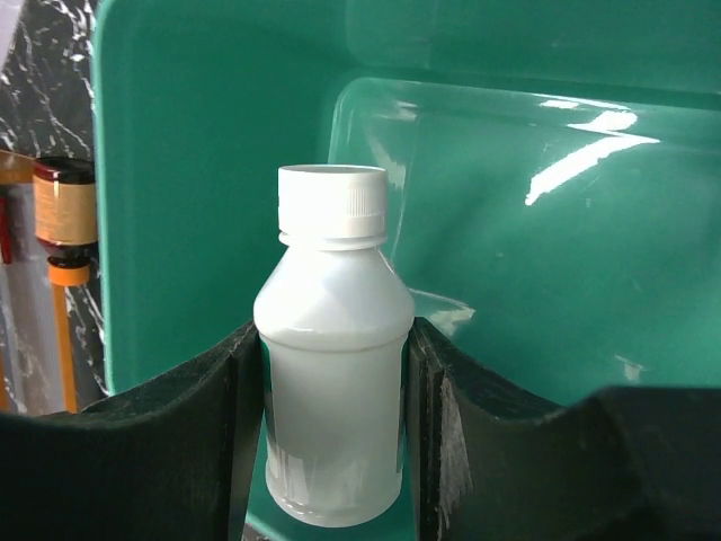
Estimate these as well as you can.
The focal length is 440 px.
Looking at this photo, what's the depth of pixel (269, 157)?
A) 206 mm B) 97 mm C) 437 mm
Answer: A) 206 mm
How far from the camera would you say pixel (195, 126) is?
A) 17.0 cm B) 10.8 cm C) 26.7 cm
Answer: A) 17.0 cm
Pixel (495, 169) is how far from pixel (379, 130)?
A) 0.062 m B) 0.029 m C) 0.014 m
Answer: A) 0.062 m
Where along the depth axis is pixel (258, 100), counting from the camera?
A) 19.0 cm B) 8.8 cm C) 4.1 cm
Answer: A) 19.0 cm
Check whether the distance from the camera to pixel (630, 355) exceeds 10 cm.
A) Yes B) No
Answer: A) Yes
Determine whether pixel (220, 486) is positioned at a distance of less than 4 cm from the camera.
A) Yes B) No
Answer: B) No
